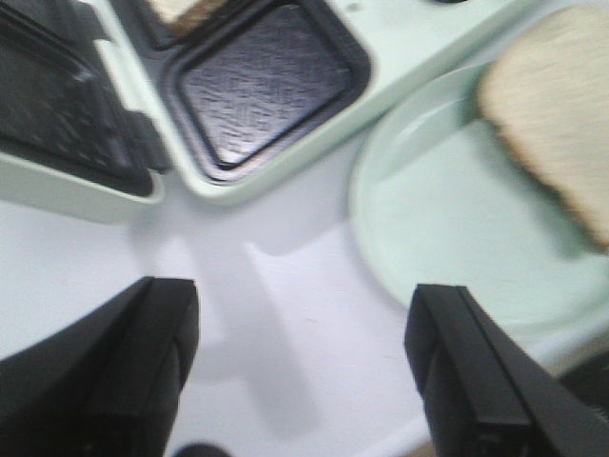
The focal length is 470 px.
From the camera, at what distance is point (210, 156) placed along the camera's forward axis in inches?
12.61

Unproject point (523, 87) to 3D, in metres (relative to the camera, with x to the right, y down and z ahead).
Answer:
(0.141, -0.078, 0.304)

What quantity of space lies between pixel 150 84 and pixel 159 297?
0.943 ft

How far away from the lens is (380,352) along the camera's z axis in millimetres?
306

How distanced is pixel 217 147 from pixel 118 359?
250mm

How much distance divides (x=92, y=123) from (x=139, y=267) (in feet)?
0.440

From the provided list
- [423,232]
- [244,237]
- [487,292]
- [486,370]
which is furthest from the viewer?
[244,237]

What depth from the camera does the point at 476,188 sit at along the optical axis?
1.038 feet

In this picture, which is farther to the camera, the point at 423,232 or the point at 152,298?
the point at 423,232

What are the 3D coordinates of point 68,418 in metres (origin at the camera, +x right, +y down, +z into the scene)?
(-0.035, 0.031, 0.070)

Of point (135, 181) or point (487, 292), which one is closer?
point (135, 181)

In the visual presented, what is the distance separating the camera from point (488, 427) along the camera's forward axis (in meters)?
0.071

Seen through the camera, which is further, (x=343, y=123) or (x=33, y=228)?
(x=33, y=228)

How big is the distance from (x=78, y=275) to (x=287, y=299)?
182 millimetres

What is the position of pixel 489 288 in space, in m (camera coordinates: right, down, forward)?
(0.116, 0.051, 0.295)

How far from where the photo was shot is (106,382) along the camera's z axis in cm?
7.8

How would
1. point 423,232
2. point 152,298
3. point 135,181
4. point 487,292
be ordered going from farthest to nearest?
point 423,232, point 487,292, point 135,181, point 152,298

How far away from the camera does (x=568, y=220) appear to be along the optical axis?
0.296 meters

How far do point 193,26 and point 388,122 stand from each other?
0.549ft

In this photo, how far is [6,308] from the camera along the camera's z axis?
0.392m

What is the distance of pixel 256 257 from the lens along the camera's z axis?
1.147ft

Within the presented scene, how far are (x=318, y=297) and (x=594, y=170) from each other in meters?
0.189

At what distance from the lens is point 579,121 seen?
0.290 metres
